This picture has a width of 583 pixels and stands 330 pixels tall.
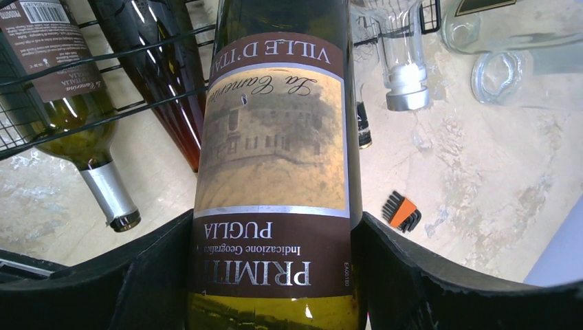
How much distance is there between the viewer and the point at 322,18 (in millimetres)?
129

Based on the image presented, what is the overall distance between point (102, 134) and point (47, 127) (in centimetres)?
3.9

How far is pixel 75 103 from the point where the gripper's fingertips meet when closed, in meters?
0.21

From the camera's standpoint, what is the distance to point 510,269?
640 millimetres

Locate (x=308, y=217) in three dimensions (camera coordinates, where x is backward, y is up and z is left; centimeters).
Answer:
(-9.9, -1.7, -0.4)

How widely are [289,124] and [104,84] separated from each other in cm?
23.9

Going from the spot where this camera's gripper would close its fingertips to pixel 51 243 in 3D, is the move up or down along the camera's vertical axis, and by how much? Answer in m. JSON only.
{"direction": "down", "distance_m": 0.062}

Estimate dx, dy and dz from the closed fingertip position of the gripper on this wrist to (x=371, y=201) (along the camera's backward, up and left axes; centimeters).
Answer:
(-31.3, -3.0, -12.6)

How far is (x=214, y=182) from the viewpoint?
0.11 m

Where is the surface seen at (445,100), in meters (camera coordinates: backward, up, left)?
(-0.457, 0.102, -0.233)

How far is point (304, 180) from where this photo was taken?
0.336 feet

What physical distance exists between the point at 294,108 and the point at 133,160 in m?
0.29

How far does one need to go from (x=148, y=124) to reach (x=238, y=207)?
277mm

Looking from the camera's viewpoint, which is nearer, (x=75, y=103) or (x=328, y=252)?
(x=328, y=252)

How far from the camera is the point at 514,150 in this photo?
0.54m

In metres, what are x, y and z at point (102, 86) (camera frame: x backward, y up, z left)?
(-0.259, 0.071, 0.171)

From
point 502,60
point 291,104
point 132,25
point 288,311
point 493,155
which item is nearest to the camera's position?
point 288,311

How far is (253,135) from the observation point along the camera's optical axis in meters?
0.11

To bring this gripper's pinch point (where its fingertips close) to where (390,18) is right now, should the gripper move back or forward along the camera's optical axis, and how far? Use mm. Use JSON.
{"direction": "forward", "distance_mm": 62}

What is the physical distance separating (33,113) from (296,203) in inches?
9.85

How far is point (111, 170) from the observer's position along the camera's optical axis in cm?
27.9

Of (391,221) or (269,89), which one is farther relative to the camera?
(391,221)

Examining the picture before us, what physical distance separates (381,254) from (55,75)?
267mm

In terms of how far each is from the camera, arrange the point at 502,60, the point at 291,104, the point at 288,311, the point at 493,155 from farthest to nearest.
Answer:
the point at 493,155
the point at 502,60
the point at 291,104
the point at 288,311

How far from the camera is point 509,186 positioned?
1.851 feet

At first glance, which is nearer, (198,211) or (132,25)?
(198,211)

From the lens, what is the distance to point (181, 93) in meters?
0.27
